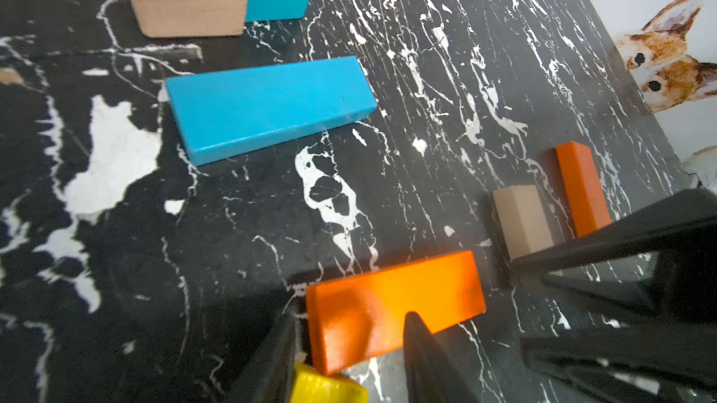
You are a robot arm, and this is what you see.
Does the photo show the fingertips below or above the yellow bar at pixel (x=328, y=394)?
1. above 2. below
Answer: 1
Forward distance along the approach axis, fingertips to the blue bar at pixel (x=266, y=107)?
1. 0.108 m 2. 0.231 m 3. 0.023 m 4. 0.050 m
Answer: 4
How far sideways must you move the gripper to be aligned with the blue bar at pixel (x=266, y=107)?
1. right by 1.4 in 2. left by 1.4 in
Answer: 2
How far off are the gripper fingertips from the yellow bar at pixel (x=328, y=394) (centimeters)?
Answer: 2.2 cm
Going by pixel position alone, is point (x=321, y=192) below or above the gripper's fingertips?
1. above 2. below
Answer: 1
